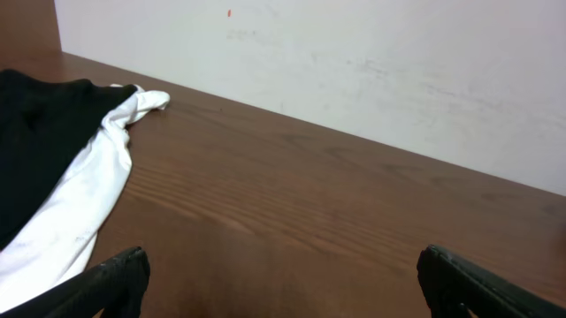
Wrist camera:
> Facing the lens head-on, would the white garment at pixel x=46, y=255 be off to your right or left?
Right.
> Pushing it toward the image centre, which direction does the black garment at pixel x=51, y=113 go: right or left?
Right.
